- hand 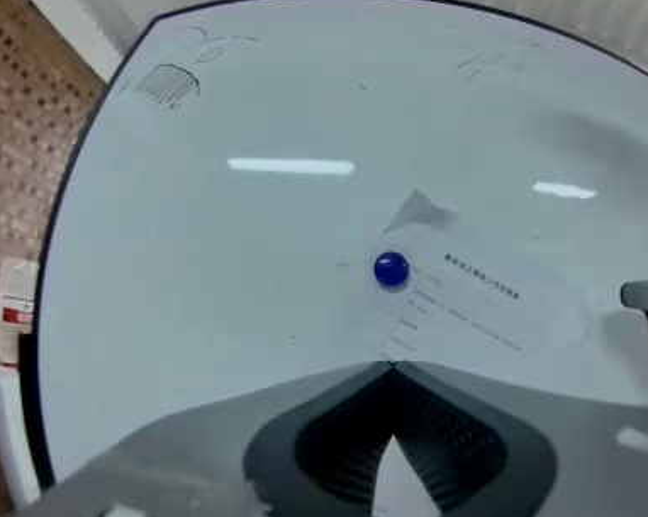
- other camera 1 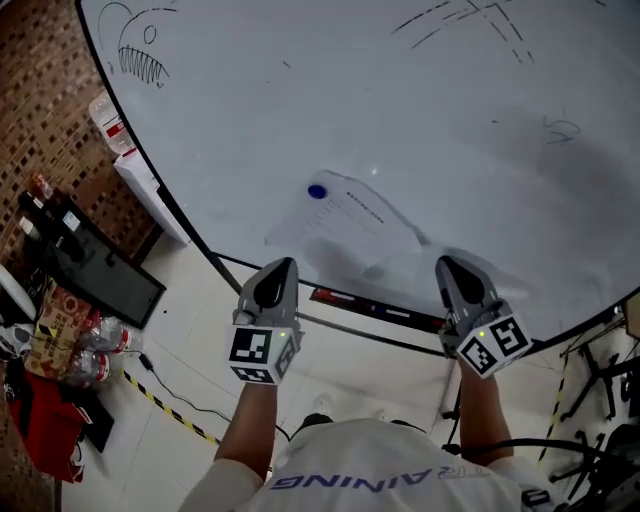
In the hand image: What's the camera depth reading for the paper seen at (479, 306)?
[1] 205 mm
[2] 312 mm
[1]
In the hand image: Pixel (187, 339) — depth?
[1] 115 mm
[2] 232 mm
[2]
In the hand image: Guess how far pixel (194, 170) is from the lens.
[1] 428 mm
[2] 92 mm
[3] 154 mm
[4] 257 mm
[4]
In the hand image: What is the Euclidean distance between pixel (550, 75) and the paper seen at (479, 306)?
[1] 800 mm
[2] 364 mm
[2]
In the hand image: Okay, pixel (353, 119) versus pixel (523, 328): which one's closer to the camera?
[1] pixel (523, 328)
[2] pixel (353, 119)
[1]
